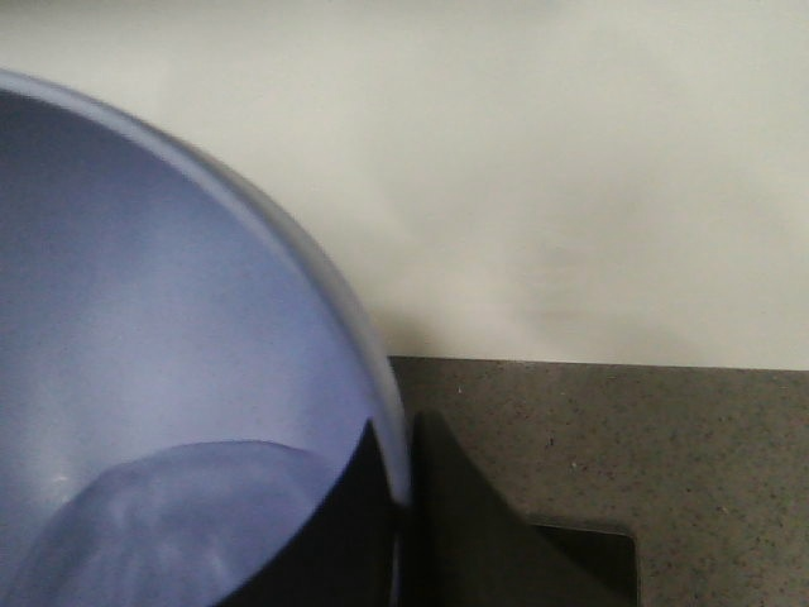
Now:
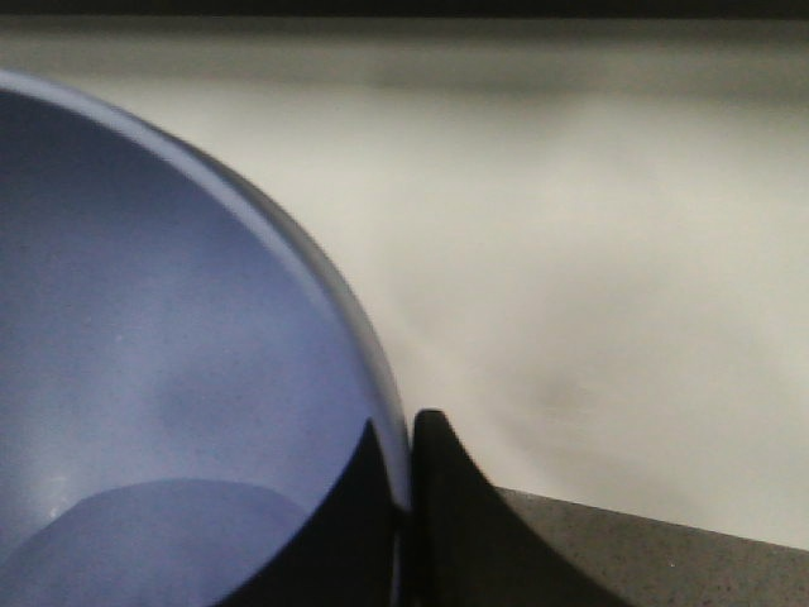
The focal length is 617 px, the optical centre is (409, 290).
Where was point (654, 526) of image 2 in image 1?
[651, 372]
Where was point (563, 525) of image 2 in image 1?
[561, 385]
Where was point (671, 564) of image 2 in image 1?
[671, 404]
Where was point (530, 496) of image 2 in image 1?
[526, 363]
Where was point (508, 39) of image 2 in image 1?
out of view
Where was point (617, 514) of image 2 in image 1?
[614, 366]
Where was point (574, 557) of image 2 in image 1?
[574, 412]
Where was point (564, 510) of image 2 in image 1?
[561, 371]
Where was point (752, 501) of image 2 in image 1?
[749, 331]
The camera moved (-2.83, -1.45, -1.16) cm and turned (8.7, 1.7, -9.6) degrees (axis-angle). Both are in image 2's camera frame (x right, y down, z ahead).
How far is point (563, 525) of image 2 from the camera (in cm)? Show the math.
Match in image 1: (561, 385)
Lens distortion: small
Without the rotation = (561, 385) rotated by (-8.7, -1.7, 9.6) degrees = (521, 506)
Shift in x = 521 - 563 = -42 px
Pixels from centre = 521 - 409 = 112 px
Depth = (focal length * move right - pixels from centre * move ahead) / shift = (617 * (-2.83) - 112 * (-1.16)) / (-42) = (-1746.11 - (-129.92)) / (-42) = -1616.19 / (-42) = 38.5 cm
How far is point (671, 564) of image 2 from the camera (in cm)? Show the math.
Match in image 1: (671, 404)
Lens distortion: small
Without the rotation = (671, 404) rotated by (-8.7, -1.7, 9.6) degrees = (630, 545)
Shift in x = 630 - 671 = -41 px
Pixels from centre = 630 - 409 = 221 px
Depth = (focal length * move right - pixels from centre * move ahead) / shift = (617 * (-2.83) - 221 * (-1.16)) / (-41) = (-1746.11 - (-256.36)) / (-41) = -1489.75 / (-41) = 36.3 cm
